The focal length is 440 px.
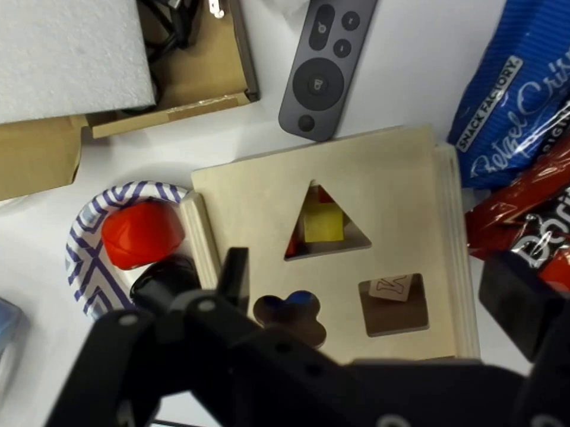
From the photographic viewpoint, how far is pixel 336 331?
0.257 m

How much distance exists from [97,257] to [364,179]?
0.864 feet

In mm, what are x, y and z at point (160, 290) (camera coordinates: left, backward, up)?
(101, -351, -62)

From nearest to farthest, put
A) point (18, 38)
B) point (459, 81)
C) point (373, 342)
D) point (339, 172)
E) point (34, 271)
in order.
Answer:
point (339, 172), point (373, 342), point (18, 38), point (459, 81), point (34, 271)

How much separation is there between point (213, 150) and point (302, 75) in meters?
0.096

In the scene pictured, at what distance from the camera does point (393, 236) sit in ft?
0.775

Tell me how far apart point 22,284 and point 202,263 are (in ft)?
0.924

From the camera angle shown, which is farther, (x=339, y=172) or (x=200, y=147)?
(x=200, y=147)

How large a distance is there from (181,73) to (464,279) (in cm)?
25.8

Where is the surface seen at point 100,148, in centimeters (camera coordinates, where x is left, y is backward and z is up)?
(15.8, -37.4, 5.6)

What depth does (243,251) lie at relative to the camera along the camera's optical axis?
0.151 meters

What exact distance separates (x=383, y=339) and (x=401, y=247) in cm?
5.8

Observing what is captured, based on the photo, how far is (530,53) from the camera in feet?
0.793

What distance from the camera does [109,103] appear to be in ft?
0.981

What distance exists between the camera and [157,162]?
1.223 ft

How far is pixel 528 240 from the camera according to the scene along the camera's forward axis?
28.8 centimetres

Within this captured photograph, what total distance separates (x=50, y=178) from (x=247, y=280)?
229mm

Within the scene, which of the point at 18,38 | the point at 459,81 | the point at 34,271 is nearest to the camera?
the point at 18,38

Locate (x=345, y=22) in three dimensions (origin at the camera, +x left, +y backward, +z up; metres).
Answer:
(-0.045, -0.321, 0.141)

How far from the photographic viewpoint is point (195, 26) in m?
0.334

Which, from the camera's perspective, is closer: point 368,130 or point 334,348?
point 334,348

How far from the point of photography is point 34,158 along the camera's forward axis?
1.016 feet
